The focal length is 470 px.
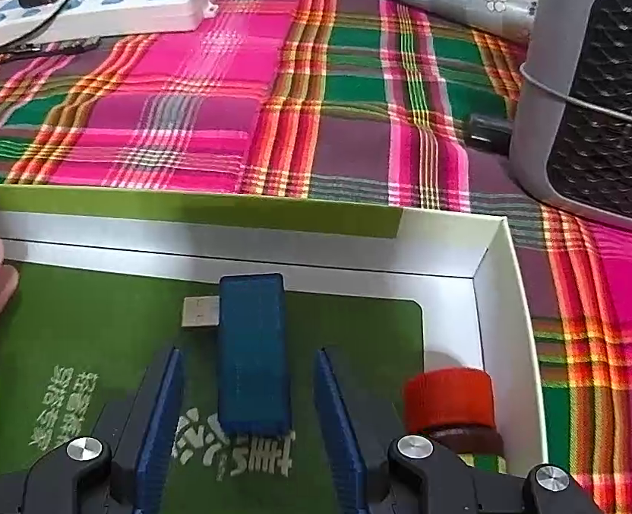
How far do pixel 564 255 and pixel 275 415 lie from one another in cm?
14.4

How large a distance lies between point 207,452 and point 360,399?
62 mm

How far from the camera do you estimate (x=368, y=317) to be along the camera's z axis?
0.166 m

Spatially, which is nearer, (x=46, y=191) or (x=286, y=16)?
(x=46, y=191)

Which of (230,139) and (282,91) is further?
(282,91)

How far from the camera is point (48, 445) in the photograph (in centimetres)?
12.7

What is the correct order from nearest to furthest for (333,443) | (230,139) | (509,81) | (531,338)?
(333,443) → (531,338) → (230,139) → (509,81)

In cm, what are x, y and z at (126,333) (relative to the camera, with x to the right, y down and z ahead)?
(-6.7, 2.8, 15.5)

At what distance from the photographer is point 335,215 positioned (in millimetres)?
156

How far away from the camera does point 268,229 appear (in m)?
0.163

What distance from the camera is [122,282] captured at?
0.169m

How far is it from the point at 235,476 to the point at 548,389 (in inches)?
4.45

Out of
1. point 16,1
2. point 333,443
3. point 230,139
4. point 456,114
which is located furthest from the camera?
point 16,1

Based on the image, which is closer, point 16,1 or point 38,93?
point 38,93

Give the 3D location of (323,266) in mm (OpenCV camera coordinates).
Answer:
(3, 4, 176)

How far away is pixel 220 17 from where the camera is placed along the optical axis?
12.98 inches

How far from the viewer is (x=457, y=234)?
0.519 ft

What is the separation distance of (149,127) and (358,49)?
0.156 metres

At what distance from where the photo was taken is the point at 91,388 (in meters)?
0.141

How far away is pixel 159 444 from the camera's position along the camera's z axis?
0.276ft

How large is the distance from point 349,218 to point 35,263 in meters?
0.130

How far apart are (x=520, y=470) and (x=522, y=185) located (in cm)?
13.8

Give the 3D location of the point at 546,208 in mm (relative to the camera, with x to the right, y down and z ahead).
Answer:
(111, -22, 203)
